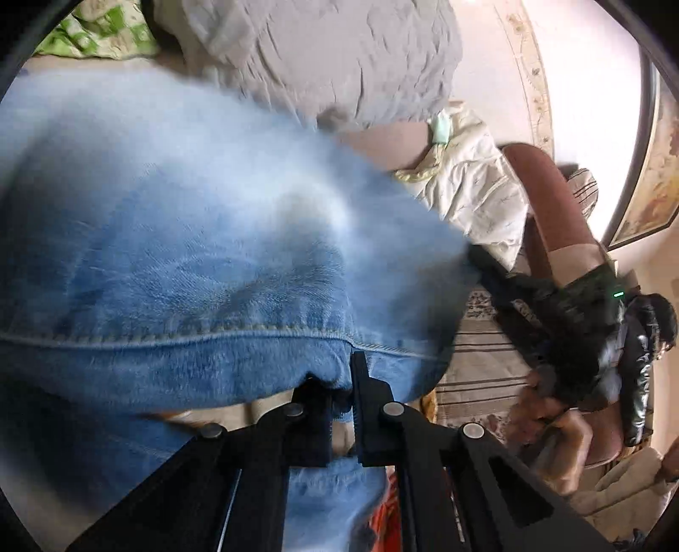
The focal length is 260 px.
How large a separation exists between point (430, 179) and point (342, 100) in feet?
0.896

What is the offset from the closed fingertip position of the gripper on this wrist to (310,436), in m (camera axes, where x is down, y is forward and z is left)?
(0.008, -0.062, 0.008)

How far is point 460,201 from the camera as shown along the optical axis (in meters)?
0.470

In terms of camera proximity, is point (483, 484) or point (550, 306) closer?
point (483, 484)

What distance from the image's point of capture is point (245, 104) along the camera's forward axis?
0.152 m

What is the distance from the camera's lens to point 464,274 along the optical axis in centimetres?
18.3

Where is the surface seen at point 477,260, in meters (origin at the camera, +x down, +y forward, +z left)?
(-0.024, 0.175, -0.105)

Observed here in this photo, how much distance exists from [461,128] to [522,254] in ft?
1.166

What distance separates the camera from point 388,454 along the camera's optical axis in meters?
0.062

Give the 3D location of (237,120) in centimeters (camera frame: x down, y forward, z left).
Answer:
(-12.1, 14.5, 7.1)

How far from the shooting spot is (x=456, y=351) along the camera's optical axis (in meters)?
0.442

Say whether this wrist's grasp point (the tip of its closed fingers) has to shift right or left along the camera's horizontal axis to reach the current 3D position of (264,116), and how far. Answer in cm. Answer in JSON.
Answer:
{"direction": "left", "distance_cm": 5.7}

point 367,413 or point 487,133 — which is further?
point 487,133

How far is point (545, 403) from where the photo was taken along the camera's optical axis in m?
0.127

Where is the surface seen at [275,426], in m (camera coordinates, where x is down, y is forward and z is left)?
(0.038, 0.066, 0.018)

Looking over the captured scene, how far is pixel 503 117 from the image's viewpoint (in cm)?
55.6

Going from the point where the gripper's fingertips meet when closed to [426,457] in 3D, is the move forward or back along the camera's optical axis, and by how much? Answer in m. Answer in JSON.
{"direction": "back", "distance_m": 0.078}

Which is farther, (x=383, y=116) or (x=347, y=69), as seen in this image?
(x=383, y=116)

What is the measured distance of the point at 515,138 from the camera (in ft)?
2.017

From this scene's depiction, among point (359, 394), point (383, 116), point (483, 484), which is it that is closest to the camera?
point (483, 484)

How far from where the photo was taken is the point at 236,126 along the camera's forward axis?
144 mm

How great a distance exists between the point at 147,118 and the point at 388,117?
1.148ft

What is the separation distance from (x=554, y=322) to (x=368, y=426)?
0.143m

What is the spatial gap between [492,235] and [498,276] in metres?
0.395

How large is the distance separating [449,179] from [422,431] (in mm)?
508

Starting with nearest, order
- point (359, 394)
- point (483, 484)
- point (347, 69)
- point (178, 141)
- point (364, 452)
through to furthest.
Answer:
point (483, 484) < point (364, 452) < point (359, 394) < point (178, 141) < point (347, 69)

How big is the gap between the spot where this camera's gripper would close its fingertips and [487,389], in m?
0.414
